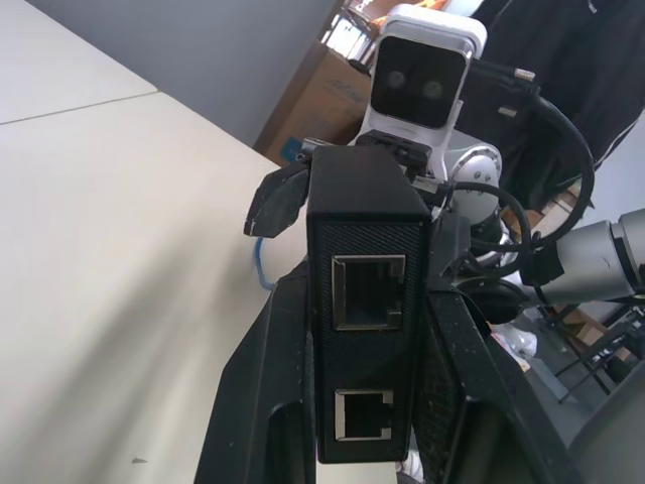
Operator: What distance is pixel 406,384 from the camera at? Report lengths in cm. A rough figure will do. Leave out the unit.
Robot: 8
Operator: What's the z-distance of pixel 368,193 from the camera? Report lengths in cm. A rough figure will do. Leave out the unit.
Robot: 8
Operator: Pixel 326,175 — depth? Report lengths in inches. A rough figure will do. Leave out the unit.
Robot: 3
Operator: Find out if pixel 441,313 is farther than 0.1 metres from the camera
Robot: No
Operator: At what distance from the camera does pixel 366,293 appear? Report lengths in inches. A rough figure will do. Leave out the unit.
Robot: 3
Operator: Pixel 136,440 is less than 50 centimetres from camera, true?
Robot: Yes
